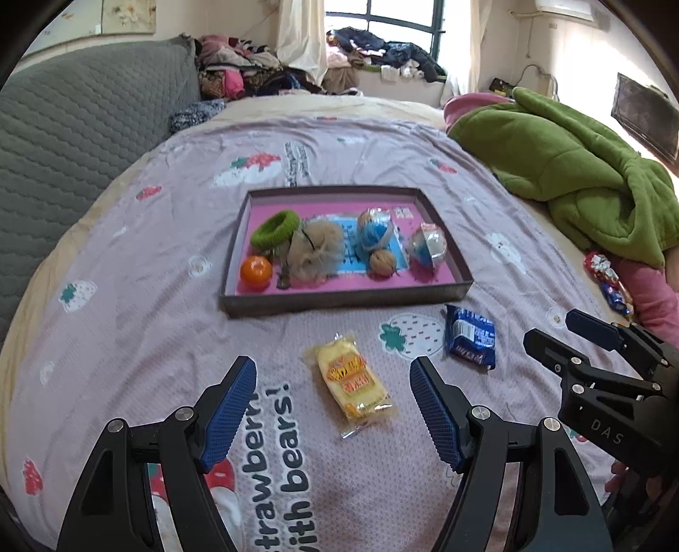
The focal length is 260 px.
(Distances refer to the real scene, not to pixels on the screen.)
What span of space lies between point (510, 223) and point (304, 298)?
44.0 cm

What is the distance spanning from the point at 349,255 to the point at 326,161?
30.8 centimetres

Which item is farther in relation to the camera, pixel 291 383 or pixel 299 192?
pixel 299 192

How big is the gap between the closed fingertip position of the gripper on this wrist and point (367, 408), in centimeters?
8.7

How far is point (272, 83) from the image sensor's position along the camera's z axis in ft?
4.437

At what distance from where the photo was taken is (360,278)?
0.326m

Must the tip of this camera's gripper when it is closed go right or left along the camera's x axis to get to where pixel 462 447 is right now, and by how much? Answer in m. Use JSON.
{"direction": "right", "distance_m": 0.039}

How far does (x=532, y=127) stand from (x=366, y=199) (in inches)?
21.59

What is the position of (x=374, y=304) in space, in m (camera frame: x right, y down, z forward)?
(0.045, 0.015, 0.297)

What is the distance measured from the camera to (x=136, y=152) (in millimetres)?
678

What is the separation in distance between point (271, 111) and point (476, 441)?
1.288 m

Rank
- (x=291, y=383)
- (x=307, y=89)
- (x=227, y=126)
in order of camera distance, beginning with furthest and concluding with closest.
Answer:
1. (x=307, y=89)
2. (x=227, y=126)
3. (x=291, y=383)

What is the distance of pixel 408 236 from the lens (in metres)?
0.384

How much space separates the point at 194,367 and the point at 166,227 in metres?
0.279

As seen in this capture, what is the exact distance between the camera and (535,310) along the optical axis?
0.290 m

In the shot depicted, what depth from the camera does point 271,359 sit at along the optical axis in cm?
24.9

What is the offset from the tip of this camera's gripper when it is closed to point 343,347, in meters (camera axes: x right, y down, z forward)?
(0.007, 0.016, 0.103)

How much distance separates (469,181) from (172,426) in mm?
673

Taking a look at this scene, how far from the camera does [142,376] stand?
213mm

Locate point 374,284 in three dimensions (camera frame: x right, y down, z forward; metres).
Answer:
(0.047, -0.009, 0.321)

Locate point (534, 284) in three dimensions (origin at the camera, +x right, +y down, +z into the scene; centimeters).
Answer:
(31.2, -1.1, 32.4)

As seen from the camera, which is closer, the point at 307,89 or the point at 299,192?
the point at 299,192

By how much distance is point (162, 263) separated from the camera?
32.0 cm

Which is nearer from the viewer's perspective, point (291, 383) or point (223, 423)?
point (223, 423)

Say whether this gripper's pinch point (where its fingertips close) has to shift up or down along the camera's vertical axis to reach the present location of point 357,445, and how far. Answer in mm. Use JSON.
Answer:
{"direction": "down", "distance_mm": 93}

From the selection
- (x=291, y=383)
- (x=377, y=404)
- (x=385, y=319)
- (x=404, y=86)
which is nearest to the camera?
(x=377, y=404)

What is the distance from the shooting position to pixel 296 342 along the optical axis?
0.867 feet
